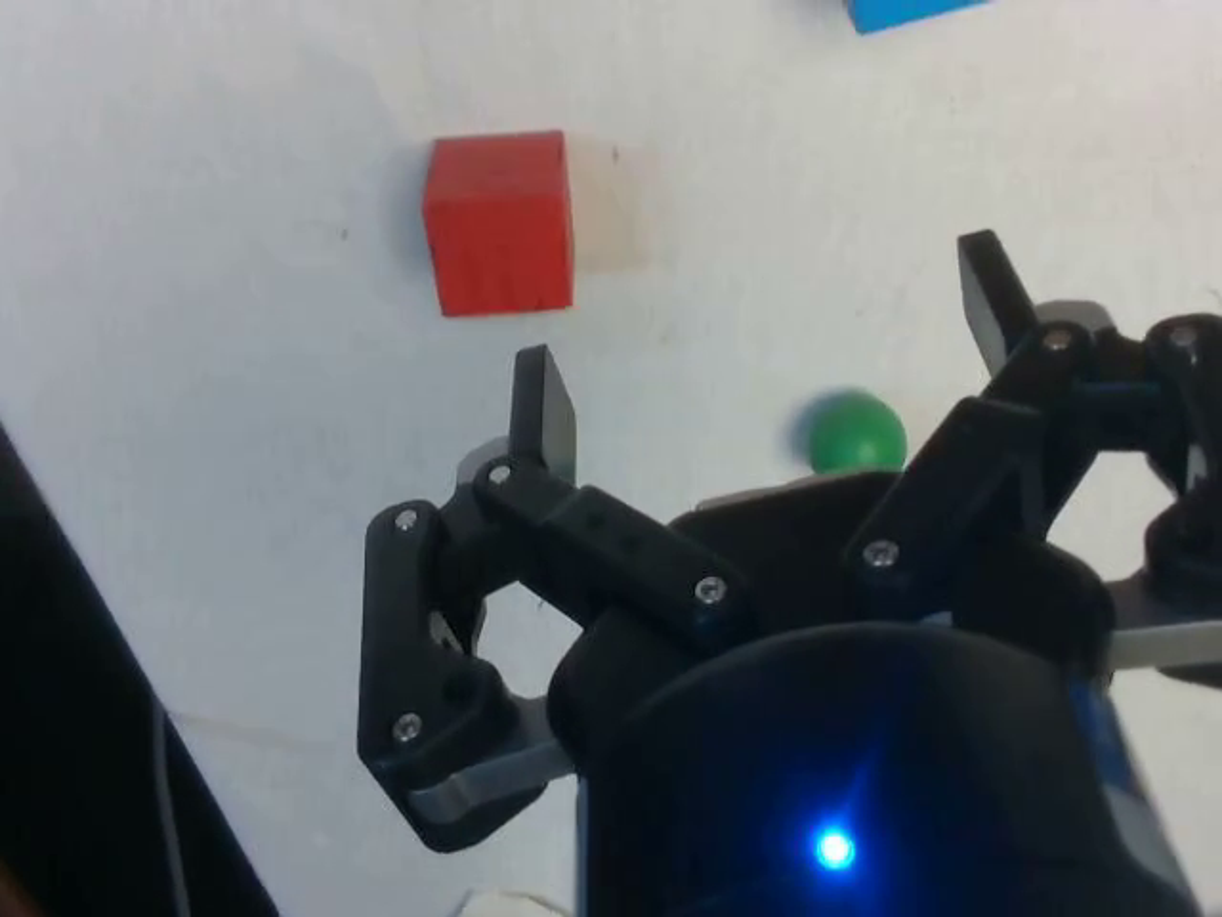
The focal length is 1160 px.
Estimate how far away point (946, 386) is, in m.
0.517
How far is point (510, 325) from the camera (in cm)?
49.5
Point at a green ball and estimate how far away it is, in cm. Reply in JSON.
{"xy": [850, 432], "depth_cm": 49.4}
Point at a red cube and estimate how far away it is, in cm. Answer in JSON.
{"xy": [499, 218], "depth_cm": 40.6}
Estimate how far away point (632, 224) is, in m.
0.464
